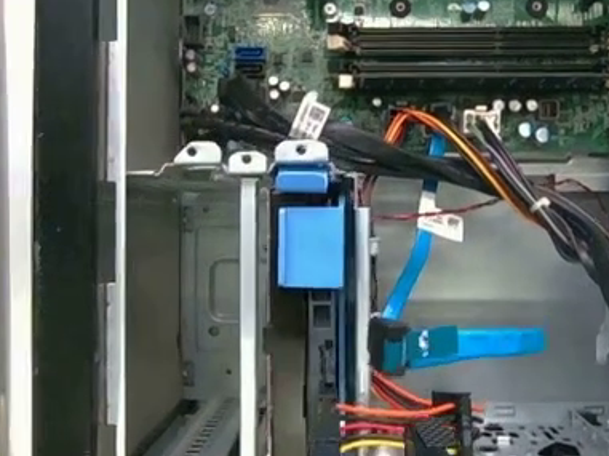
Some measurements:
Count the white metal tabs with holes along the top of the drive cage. Three tabs.
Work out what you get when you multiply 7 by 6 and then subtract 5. 37
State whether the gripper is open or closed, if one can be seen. No gripper can be clearly made out in this photo, so its state can't be told.
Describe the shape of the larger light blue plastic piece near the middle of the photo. It looks roughly rectangular, a little taller than it is wide.
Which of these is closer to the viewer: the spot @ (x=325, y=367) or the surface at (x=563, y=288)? The spot @ (x=325, y=367) is in front.
